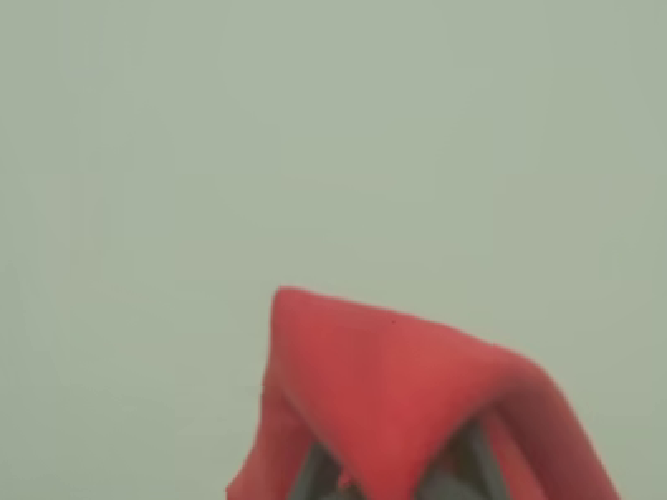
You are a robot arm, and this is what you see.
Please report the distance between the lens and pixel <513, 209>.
Seen from the camera, pixel <513, 209> lies at a depth of 70.5 cm.
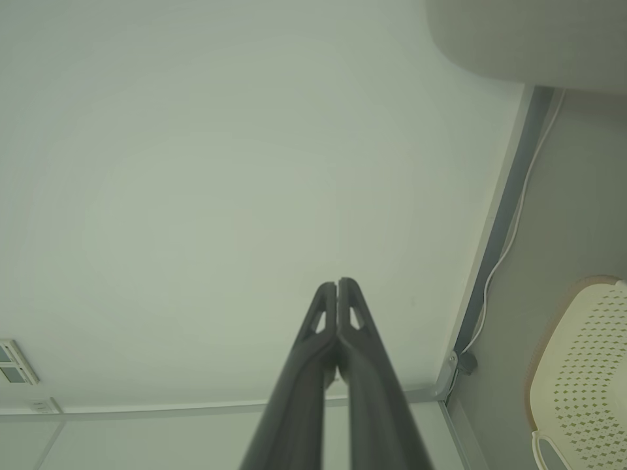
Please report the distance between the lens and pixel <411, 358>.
Seen from the camera, pixel <411, 358> lies at a depth of 98.5 cm.
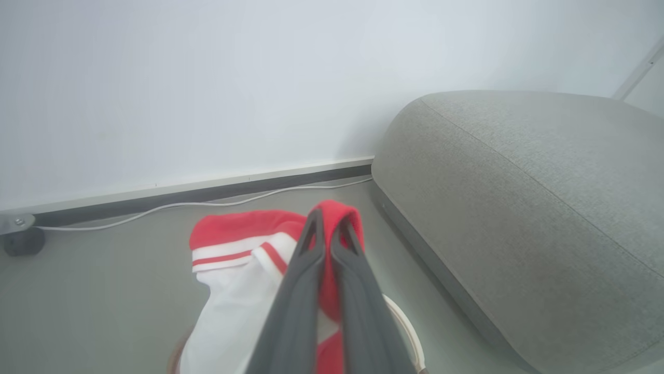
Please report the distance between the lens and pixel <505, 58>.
Seen from the camera, pixel <505, 58> lies at a depth of 75.5 cm.
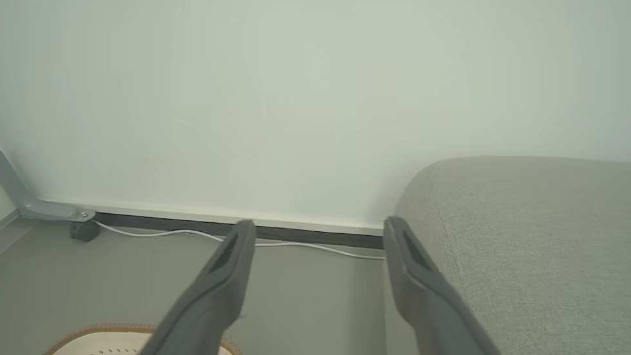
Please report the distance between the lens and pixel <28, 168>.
Seen from the camera, pixel <28, 168> lies at a depth of 80.8 cm.
